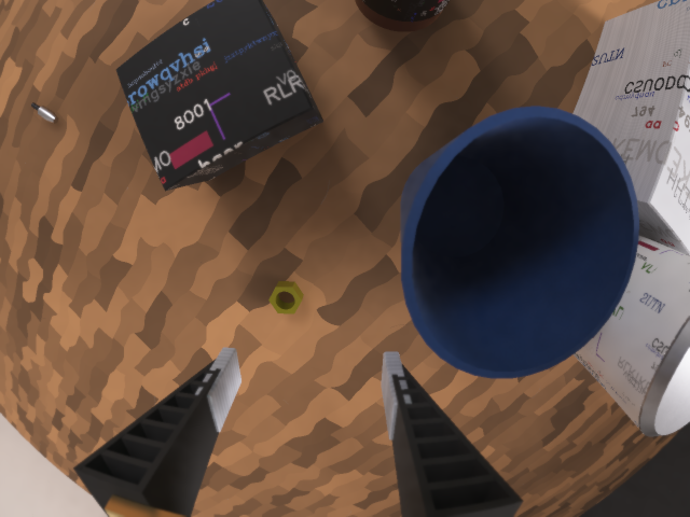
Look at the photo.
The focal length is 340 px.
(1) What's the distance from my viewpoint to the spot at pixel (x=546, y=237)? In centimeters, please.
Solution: 13.2 centimeters
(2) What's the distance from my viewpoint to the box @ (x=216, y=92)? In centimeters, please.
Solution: 10.8 centimeters
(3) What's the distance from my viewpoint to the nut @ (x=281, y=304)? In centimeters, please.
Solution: 18.5 centimeters
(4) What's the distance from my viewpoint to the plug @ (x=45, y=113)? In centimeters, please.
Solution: 14.4 centimeters
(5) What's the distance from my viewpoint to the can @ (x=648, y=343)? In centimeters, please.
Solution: 7.2 centimeters
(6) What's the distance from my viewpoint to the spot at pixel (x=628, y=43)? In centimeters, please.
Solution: 10.7 centimeters
